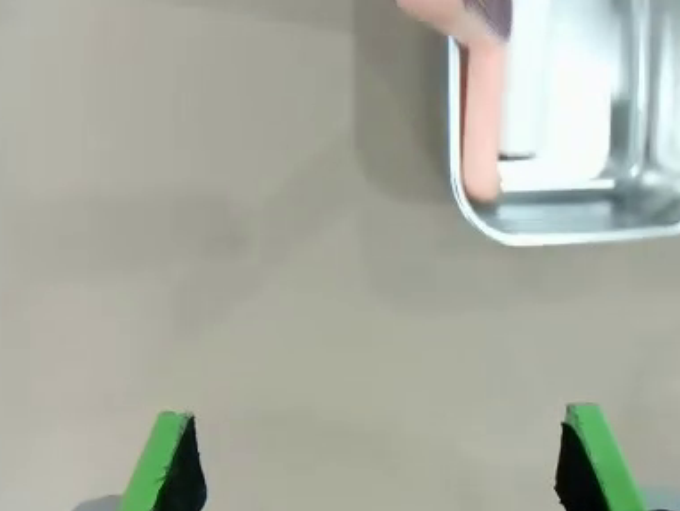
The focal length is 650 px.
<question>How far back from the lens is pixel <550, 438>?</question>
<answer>About 33.5 centimeters.</answer>
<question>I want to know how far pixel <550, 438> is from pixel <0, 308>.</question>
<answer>About 29.2 centimeters.</answer>
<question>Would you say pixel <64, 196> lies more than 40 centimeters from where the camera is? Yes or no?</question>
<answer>No.</answer>
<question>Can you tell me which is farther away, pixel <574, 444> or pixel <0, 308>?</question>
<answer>Pixel <0, 308>.</answer>
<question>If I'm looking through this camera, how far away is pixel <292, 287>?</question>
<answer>About 29.3 centimeters.</answer>
